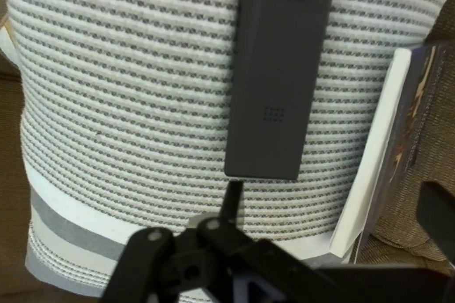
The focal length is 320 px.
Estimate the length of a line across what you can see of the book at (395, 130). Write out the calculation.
True size ≈ 18.4 cm
Endpoints: (354, 254), (425, 44)
Apparent size = sqrt((425 - 354)^2 + (254 - 44)^2) = 222 px
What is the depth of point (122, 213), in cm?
22.5
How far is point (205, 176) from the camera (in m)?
0.205
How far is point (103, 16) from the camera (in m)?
0.163
